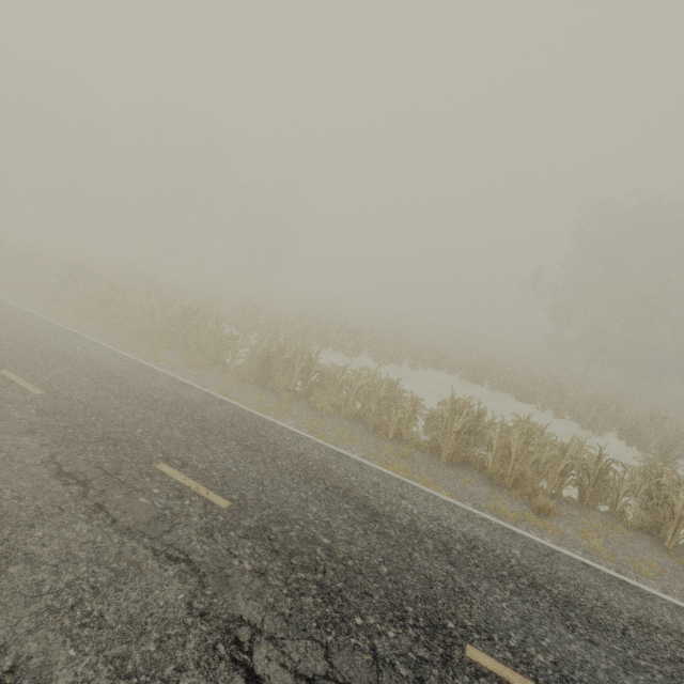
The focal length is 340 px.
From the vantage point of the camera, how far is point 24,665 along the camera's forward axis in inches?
133

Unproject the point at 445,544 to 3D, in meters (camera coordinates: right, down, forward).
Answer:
(1.92, 3.77, 6.36)

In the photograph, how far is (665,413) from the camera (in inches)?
1001

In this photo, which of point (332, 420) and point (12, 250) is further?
point (12, 250)

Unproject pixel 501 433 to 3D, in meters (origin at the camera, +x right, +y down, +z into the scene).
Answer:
(4.64, 2.66, 9.94)

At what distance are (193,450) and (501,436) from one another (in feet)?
26.8

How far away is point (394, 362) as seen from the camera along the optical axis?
23.2m

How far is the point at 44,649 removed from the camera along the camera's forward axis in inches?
139

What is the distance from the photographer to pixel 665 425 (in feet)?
68.1

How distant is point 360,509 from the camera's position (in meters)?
6.77

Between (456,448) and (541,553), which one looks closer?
(541,553)

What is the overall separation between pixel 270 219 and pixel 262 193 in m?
6.38

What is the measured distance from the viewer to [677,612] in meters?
6.12

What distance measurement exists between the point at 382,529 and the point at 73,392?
809 cm

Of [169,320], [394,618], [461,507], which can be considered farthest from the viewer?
[169,320]

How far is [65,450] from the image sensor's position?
21.1ft

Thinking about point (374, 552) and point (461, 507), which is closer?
point (374, 552)

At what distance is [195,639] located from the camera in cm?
389

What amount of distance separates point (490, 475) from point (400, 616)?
20.5ft

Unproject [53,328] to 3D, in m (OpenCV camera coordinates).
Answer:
(-11.00, -0.51, 13.06)

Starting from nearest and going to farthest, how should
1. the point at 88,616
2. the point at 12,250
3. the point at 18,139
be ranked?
the point at 88,616, the point at 12,250, the point at 18,139
